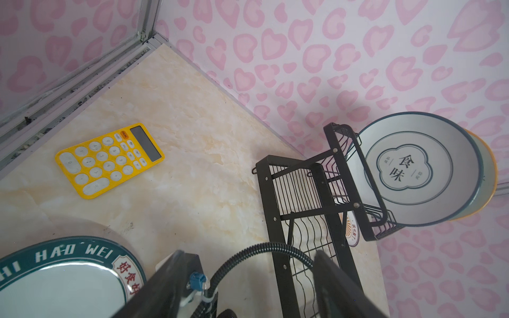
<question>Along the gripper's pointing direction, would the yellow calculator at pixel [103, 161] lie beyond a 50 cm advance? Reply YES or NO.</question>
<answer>NO</answer>
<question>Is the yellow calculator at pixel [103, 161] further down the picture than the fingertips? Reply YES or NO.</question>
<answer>NO</answer>
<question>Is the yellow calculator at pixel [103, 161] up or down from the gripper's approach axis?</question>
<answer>down</answer>
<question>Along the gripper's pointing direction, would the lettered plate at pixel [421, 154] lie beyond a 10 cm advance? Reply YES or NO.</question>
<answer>YES</answer>
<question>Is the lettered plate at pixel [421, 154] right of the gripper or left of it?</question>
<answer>right</answer>
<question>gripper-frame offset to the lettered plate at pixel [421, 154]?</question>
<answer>32.2 cm to the right, 5.0 cm down and 22.8 cm forward</answer>
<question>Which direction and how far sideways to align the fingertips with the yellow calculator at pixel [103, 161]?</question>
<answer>24.3 cm to the left</answer>
